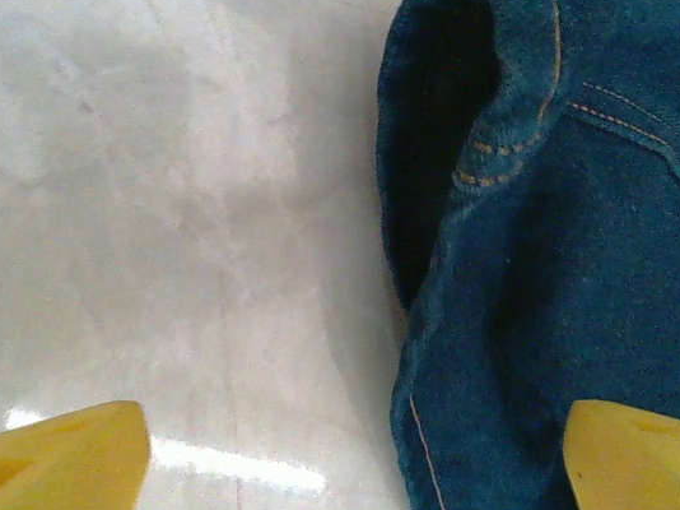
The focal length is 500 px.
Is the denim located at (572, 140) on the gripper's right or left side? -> Relative to the end effector, the denim located at (572, 140) falls on the right.
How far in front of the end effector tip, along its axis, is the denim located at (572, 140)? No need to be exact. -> To be level with the denim located at (572, 140), the gripper must still advance 7 centimetres.
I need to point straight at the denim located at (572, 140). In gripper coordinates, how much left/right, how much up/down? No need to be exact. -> To line the gripper up with the denim located at (572, 140) in its own frame, it should move 6 centimetres right and 4 centimetres up.
